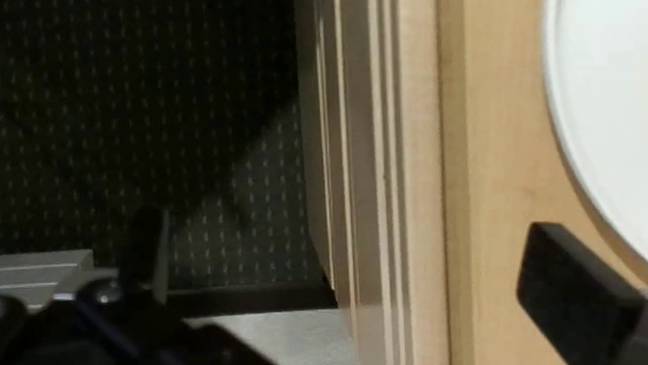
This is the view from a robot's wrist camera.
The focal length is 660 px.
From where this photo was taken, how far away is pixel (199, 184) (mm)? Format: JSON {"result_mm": 1056}
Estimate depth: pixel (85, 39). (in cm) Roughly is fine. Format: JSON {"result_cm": 100}
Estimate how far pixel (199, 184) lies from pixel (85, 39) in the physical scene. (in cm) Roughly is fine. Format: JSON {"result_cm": 30}
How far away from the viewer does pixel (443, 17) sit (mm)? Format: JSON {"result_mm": 312}
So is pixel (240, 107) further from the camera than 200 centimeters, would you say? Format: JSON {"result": false}
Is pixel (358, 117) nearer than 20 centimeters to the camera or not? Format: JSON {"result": false}
